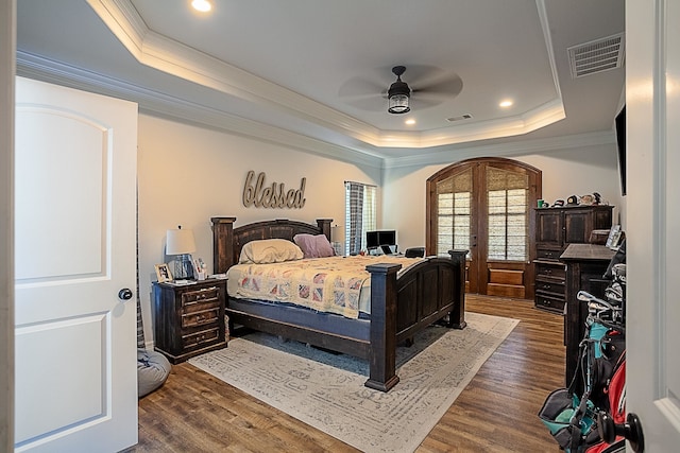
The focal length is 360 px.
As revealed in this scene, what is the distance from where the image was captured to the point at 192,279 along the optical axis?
3.78m

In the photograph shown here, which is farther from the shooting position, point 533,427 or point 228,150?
point 228,150

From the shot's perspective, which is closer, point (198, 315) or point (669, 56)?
point (669, 56)

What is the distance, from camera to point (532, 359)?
349cm

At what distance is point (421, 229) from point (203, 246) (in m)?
4.34

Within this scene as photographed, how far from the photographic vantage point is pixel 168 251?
357 cm

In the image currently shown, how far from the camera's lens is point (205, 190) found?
14.0 ft

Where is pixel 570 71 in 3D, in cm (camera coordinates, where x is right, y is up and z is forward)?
(199, 134, 311)

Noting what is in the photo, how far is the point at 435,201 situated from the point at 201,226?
445 centimetres

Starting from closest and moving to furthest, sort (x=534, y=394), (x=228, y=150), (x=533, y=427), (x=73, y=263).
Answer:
1. (x=73, y=263)
2. (x=533, y=427)
3. (x=534, y=394)
4. (x=228, y=150)

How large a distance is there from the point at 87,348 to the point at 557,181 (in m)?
6.34

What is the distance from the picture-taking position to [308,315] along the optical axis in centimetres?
345

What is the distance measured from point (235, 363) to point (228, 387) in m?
0.51

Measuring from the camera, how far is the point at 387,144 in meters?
6.29

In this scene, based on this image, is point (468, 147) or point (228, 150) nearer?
point (228, 150)

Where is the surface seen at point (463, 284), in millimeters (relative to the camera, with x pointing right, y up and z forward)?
(1560, -737, 4543)

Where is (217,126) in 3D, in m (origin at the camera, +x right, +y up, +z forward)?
(-1.49, 1.22, 4.39)

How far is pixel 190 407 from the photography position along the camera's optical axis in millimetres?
2604

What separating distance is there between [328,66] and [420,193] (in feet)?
13.4

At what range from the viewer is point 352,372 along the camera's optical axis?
126 inches

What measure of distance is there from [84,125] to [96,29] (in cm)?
98

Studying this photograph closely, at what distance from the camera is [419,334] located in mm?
4211

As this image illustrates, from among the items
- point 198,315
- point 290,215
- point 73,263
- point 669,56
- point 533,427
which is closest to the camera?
point 669,56
